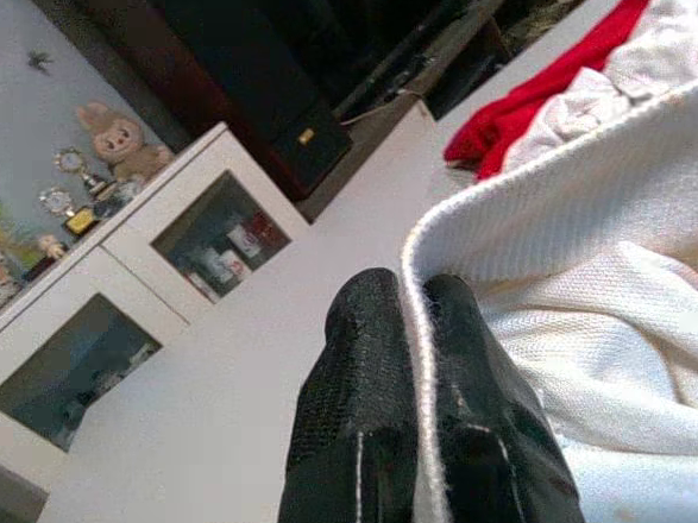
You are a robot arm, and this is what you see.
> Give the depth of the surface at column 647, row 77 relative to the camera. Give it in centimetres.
34.9 centimetres.
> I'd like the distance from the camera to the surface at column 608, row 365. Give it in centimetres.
9.0 centimetres.
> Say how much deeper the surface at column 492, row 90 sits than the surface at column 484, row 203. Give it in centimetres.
62.2 centimetres.
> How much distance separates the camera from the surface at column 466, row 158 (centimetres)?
54.4 centimetres.
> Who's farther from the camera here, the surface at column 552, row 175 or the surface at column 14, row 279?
The surface at column 14, row 279.
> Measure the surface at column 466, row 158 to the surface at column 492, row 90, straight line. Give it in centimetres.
21.9 centimetres.
